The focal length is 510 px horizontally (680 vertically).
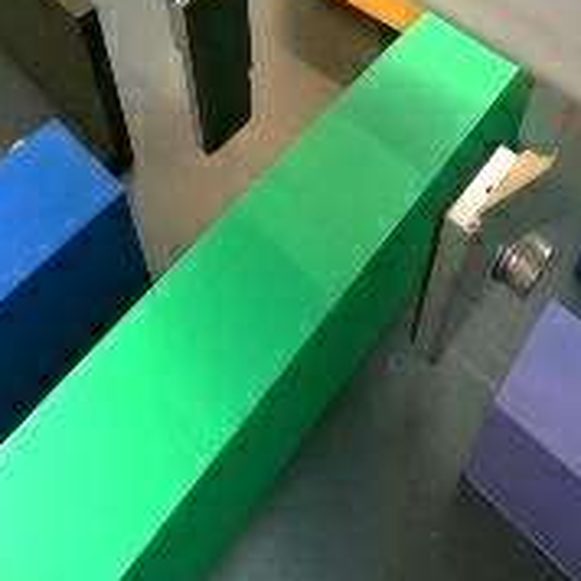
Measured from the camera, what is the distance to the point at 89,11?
0.166 meters

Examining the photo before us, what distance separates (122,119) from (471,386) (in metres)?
0.142

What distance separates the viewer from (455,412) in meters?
0.149

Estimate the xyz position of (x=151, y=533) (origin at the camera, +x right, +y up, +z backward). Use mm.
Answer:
(-27, -36, -98)

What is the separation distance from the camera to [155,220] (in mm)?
189

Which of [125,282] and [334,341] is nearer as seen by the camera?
[334,341]

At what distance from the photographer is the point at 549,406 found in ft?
0.379

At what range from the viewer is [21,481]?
104 millimetres

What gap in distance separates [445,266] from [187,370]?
65 mm

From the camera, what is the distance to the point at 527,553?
0.423ft

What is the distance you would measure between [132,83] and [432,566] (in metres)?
0.191

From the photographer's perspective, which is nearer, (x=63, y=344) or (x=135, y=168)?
(x=63, y=344)

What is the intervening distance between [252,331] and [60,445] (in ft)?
0.151

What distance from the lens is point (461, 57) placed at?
168mm

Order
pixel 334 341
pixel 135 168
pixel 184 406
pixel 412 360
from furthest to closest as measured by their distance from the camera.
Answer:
pixel 135 168 > pixel 412 360 > pixel 334 341 > pixel 184 406

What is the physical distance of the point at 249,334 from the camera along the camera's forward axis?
12.0cm

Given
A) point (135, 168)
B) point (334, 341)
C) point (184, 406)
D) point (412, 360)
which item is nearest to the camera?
point (184, 406)

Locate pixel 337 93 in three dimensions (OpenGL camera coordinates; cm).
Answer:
(2.0, 6.3, -22.1)

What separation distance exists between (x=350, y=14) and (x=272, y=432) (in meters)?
0.180

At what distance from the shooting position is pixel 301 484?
0.140 meters

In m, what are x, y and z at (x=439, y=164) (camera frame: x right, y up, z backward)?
(0.042, 0.026, -0.145)

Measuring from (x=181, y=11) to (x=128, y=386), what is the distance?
0.077m

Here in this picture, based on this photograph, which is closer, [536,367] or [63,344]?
[536,367]
